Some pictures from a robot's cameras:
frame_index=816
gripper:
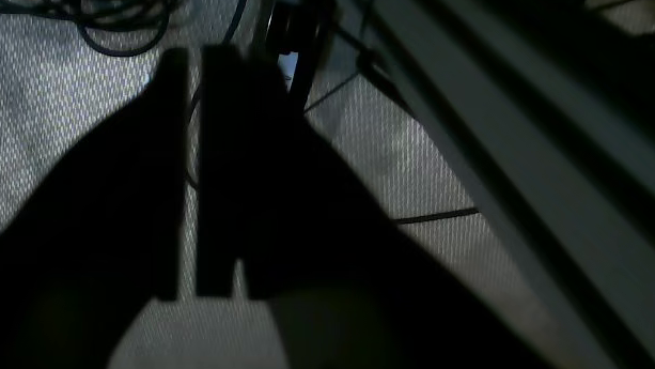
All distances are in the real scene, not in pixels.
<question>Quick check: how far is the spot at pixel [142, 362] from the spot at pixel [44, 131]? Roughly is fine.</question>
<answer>20 inches.</answer>
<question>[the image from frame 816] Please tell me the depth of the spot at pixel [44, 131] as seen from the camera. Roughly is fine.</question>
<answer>27 inches.</answer>
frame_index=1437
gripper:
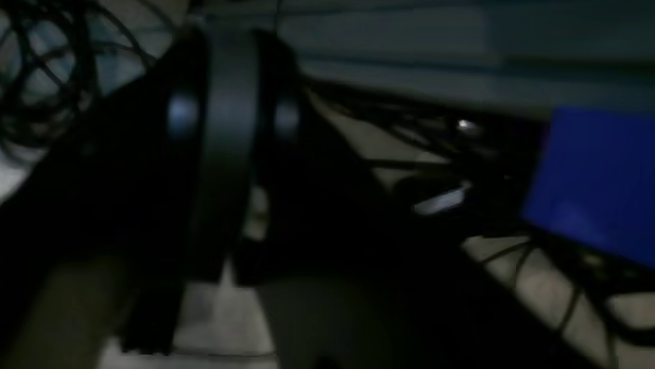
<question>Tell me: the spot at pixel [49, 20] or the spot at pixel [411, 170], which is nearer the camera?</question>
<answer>The spot at pixel [49, 20].</answer>
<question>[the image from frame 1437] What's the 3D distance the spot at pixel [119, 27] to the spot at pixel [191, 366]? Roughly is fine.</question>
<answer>19 inches.</answer>
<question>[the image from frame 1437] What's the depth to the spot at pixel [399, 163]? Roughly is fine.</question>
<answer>36 inches.</answer>
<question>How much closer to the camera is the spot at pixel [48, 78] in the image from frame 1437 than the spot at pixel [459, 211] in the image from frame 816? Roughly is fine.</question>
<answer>10 inches.</answer>
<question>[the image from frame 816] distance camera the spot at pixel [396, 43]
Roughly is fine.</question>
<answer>13 inches.</answer>
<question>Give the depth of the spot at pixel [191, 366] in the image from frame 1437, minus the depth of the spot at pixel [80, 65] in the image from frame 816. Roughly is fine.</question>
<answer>8 inches.</answer>
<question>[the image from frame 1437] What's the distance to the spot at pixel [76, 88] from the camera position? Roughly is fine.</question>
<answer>26 inches.</answer>
